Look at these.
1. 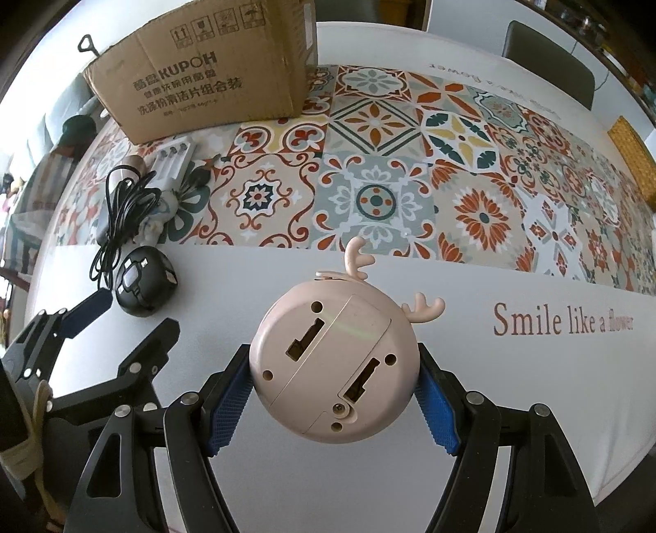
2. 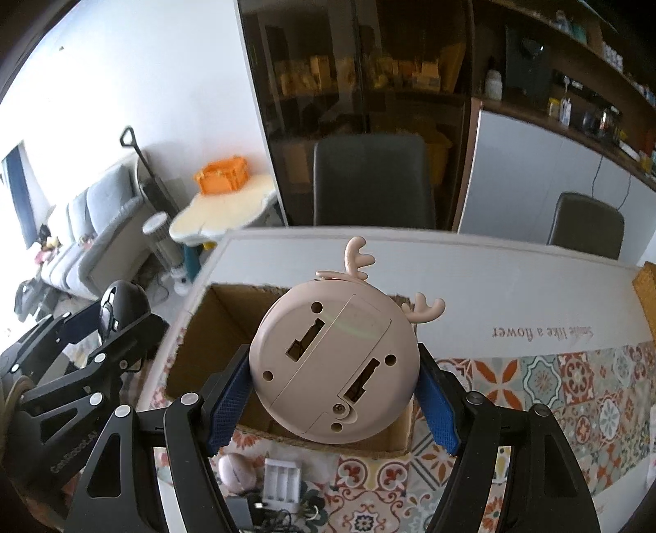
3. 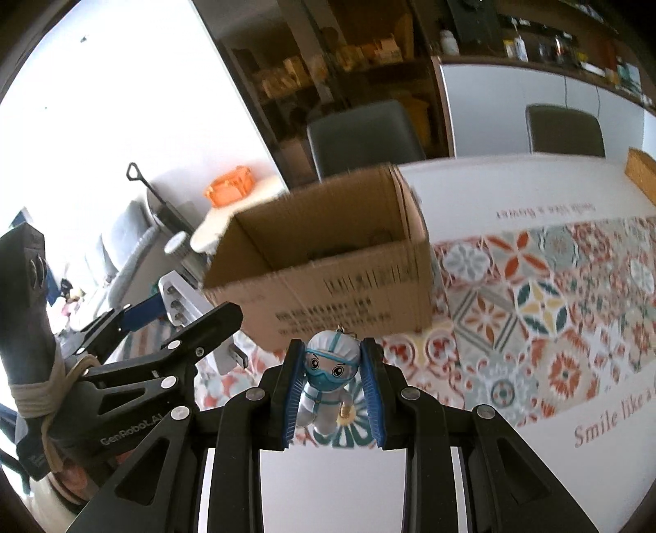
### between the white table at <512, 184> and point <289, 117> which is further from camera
point <289, 117>

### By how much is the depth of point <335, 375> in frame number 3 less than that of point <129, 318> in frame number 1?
57 mm

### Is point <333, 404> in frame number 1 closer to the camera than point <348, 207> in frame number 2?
yes

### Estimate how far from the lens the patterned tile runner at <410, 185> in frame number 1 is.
183 mm

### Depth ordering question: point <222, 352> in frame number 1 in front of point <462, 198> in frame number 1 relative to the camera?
yes

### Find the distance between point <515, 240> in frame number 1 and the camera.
167 mm

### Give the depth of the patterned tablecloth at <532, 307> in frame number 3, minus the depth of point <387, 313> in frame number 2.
165 mm

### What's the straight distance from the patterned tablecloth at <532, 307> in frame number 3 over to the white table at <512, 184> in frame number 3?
311 mm

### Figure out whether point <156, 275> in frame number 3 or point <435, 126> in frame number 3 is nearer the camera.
point <435, 126> in frame number 3

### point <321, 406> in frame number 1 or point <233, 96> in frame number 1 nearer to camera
point <321, 406> in frame number 1

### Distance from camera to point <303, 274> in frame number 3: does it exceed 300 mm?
no

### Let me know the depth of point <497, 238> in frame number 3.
341 mm

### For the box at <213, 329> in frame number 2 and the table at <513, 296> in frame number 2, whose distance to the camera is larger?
the table

